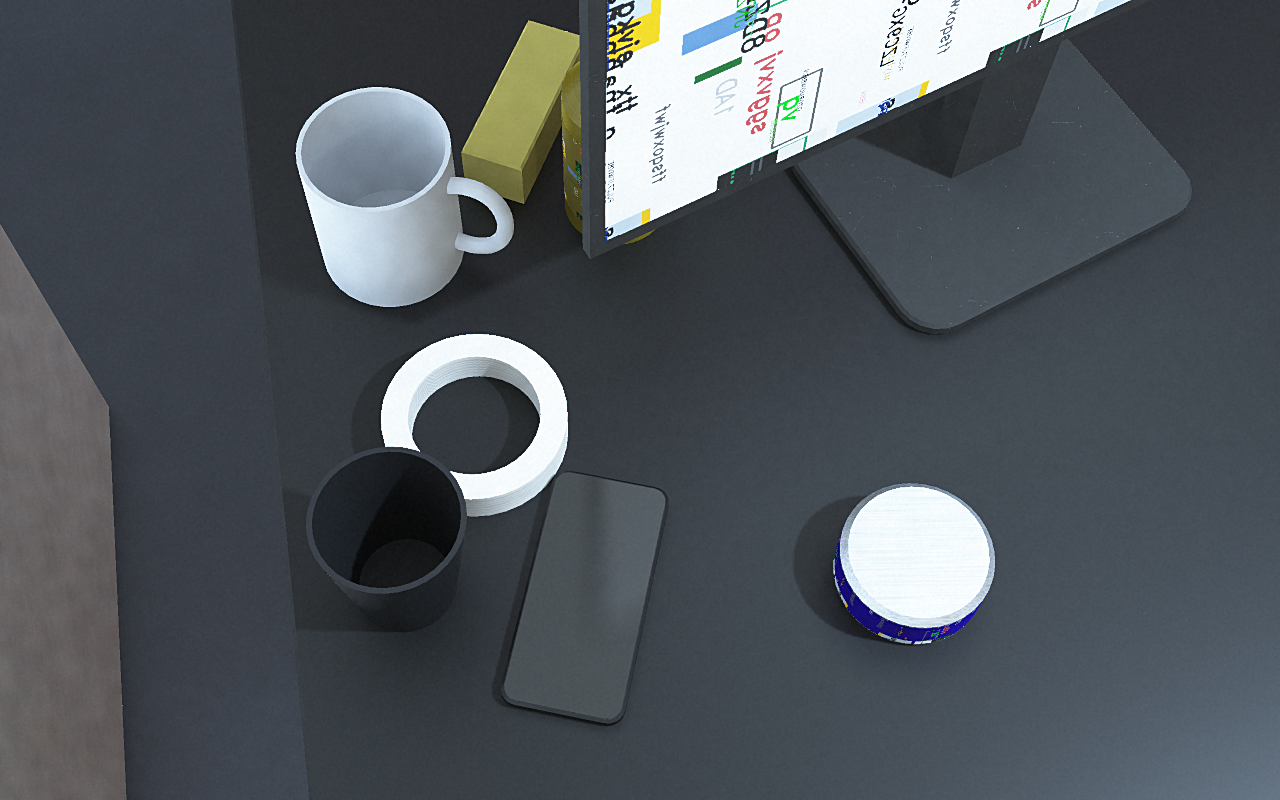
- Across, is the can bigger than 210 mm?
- No
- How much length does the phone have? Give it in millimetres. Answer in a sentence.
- The longest visible dimension of the phone is 141 mm.
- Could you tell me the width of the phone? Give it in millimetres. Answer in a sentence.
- Side to side, the width of the phone is about 68 mm.
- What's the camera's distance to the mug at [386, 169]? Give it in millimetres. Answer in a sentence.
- From where the picture was taken, the mug at [386, 169] is about 978 mm away.
